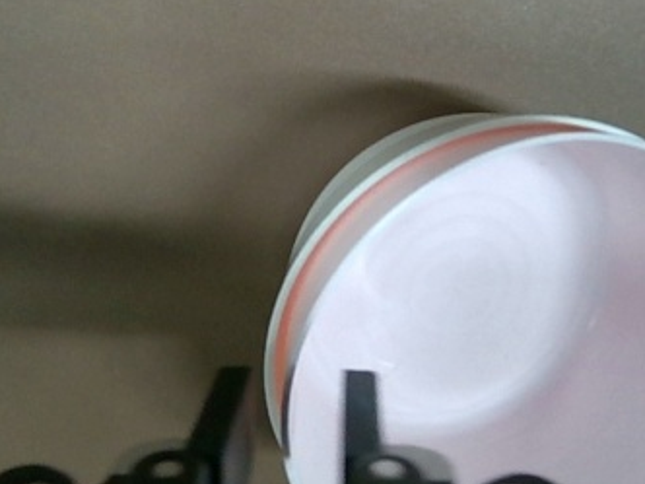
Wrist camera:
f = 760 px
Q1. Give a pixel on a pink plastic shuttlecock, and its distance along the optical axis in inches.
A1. Not found

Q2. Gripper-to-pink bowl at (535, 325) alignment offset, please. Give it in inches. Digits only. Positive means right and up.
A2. (2.6, 0.4)

